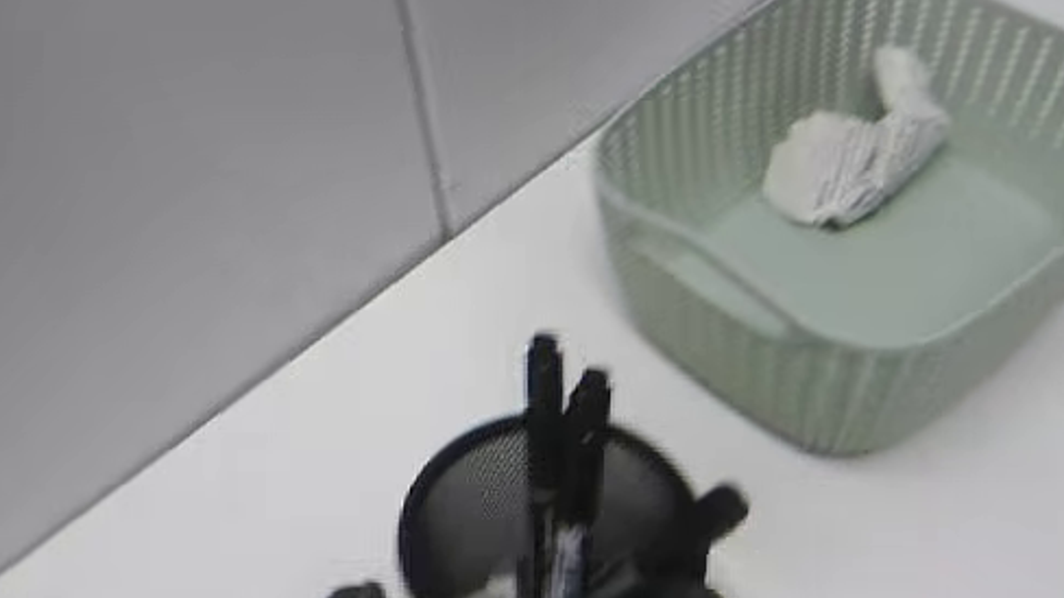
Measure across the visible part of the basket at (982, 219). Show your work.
Physical size ≈ 15.3 cm
Edge pixels: (746, 22), (1040, 317)
Apparent size = √((1040 − 746)² + (317 − 22)²) = 416 px
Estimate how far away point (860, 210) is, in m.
0.458
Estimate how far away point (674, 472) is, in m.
0.287
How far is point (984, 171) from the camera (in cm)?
47.4
